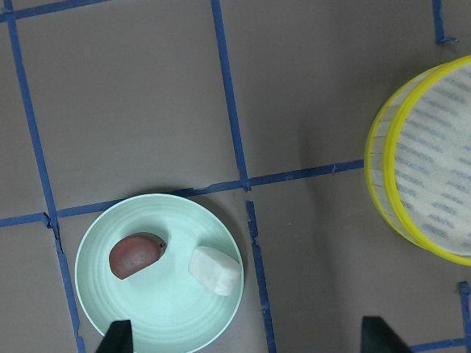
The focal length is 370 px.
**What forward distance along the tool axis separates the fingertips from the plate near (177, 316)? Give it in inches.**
The plate near (177, 316) is 11.9in ahead.

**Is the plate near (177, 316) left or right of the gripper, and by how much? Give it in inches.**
Maybe 2.4in to the left.

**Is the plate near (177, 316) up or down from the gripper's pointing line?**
The gripper should go down.

